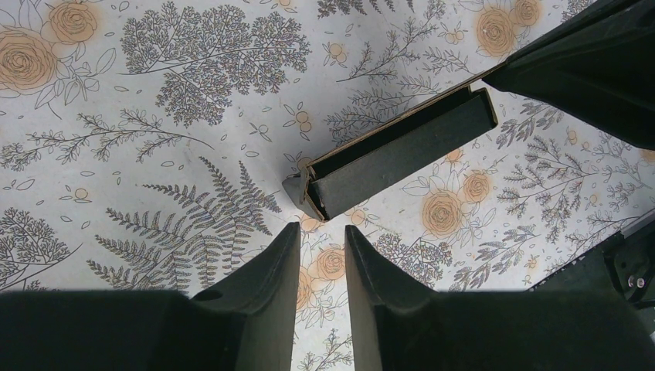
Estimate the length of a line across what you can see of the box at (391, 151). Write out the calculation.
Physical size ≈ 3.3 cm
Edge pixels: (379, 127), (405, 177)
Size in pixels = √((405 - 379)² + (177 - 127)²) = 56 px
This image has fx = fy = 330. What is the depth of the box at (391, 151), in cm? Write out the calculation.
Distance from the camera = focal length · physical size / size in pixels = 330 · 3.3 / 56 = 19.4 cm
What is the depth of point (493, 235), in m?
0.304
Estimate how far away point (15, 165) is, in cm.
21.4
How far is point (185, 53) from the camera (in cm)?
23.7
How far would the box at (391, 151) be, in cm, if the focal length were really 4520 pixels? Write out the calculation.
Distance from the camera = focal length · physical size / size in pixels = 4520 · 3.3 / 56 = 266.4 cm
